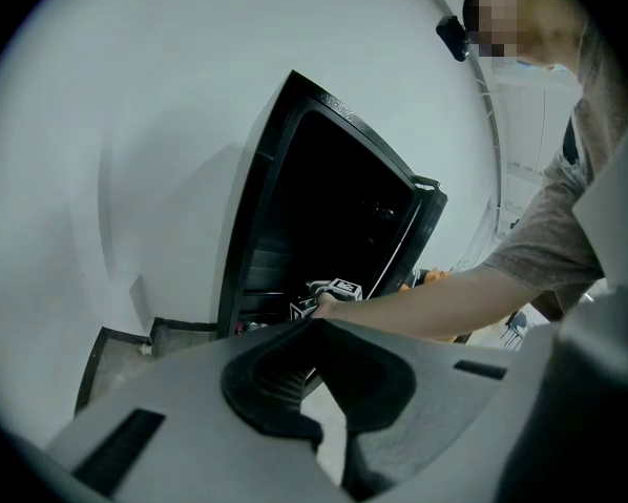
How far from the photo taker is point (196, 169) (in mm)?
410

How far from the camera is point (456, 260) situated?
2.217 metres

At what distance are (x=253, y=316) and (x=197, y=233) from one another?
1.319 feet

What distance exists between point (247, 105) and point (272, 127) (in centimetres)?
42.7

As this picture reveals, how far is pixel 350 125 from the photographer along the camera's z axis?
179 mm

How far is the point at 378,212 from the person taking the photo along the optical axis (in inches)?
14.59

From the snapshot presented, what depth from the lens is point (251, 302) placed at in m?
0.622

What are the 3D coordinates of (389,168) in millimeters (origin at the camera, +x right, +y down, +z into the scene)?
(136, -150, 250)

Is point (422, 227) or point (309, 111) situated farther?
point (422, 227)

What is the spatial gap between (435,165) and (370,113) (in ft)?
2.205

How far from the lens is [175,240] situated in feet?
1.602

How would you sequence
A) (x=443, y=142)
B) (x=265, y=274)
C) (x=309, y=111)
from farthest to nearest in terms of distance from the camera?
(x=443, y=142) → (x=265, y=274) → (x=309, y=111)

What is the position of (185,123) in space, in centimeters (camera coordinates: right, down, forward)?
(-39.6, -38.8, 31.8)

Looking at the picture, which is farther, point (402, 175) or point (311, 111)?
point (402, 175)

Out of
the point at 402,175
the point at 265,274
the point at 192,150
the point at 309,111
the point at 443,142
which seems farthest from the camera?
the point at 443,142

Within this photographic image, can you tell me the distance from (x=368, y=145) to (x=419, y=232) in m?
0.237

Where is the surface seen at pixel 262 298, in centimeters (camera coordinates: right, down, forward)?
(-21.8, 20.0, 63.7)

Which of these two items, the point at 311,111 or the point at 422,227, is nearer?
the point at 311,111

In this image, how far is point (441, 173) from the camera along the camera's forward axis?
0.913 metres

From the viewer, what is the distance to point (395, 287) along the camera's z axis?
1.269 feet

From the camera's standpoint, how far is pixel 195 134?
35.3 centimetres

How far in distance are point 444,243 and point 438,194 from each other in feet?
5.627

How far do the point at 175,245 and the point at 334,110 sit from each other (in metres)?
0.667
